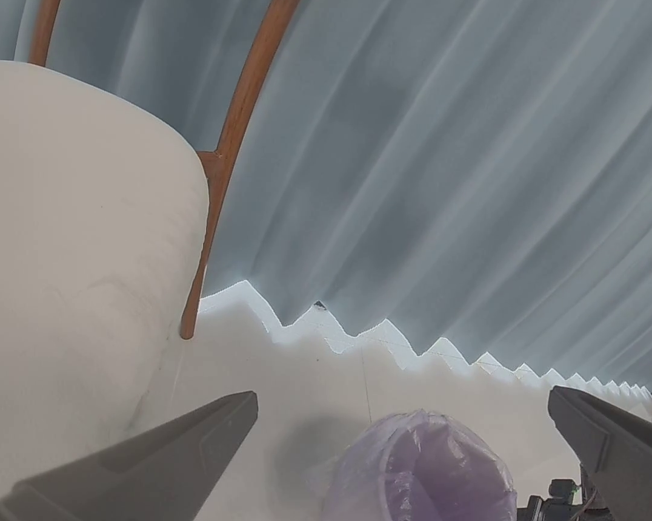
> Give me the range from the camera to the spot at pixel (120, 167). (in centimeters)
Maybe 20.9 cm.
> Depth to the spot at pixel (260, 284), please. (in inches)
Its depth is about 28.6 in.
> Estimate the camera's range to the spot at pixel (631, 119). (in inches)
Its depth is about 15.1 in.
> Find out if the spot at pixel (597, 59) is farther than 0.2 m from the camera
Yes
